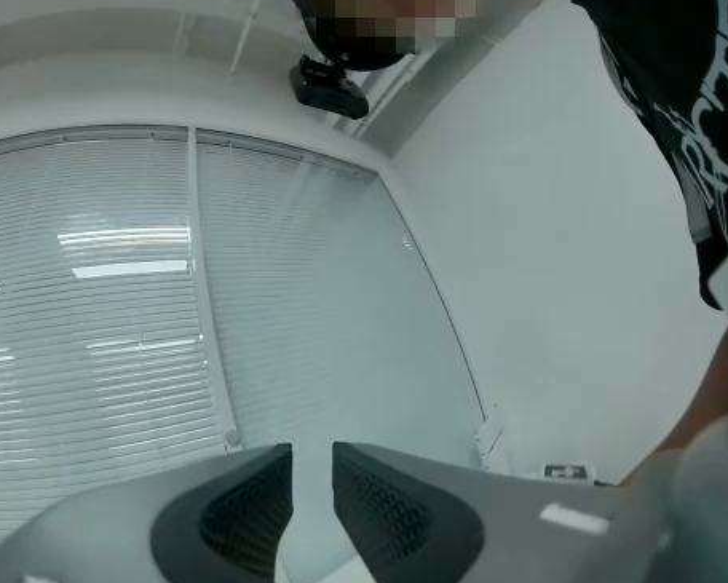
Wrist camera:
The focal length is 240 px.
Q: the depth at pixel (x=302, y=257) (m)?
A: About 0.843 metres.
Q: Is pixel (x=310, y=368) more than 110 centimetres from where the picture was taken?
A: Nope.
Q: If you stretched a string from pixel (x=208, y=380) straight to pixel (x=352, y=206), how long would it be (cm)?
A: About 101.0 centimetres.
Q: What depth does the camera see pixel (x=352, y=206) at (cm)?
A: About 119.6 centimetres.
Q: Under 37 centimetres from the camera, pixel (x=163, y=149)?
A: Nope.
